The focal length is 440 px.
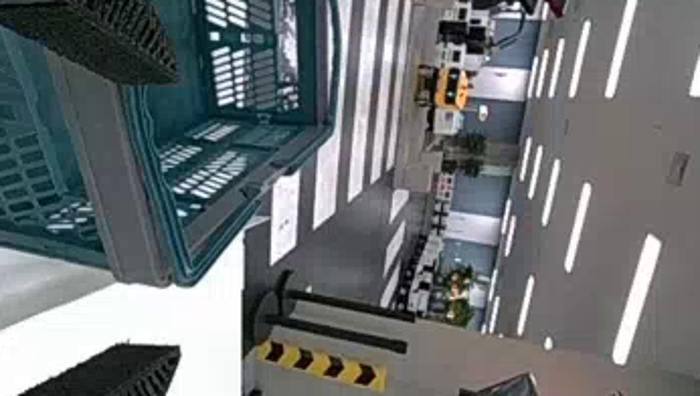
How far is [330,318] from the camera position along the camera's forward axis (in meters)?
3.13

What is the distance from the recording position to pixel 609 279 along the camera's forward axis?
177.35 inches

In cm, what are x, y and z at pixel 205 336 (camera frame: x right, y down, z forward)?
(-20.0, 19.2, 59.6)

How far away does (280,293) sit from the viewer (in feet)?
9.35

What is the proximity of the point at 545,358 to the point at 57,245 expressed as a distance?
3.08 metres

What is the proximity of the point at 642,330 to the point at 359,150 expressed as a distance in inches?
114.29

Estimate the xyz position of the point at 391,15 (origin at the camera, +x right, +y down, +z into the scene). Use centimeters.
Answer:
(44.5, -196.4, 477.2)

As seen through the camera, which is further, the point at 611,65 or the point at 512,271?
the point at 512,271

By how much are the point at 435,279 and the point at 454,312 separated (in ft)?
3.27

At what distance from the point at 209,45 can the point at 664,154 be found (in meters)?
4.38

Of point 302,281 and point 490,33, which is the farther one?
point 490,33

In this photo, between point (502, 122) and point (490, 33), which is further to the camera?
point (502, 122)

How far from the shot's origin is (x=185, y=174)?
1.250 feet

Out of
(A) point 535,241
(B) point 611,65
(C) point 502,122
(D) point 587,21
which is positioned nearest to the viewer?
(B) point 611,65

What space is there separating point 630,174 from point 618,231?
59.4 cm

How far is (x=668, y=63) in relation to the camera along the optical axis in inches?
159.23

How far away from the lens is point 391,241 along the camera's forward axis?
7375 mm

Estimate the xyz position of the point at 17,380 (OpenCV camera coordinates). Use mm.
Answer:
(-263, 145, 335)

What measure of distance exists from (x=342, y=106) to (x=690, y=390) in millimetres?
2994

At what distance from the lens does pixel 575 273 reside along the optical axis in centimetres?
573.8

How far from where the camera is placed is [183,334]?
543 millimetres

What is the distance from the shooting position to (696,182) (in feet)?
10.43

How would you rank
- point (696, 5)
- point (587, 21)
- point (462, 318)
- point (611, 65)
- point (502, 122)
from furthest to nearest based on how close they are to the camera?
1. point (502, 122)
2. point (462, 318)
3. point (587, 21)
4. point (611, 65)
5. point (696, 5)
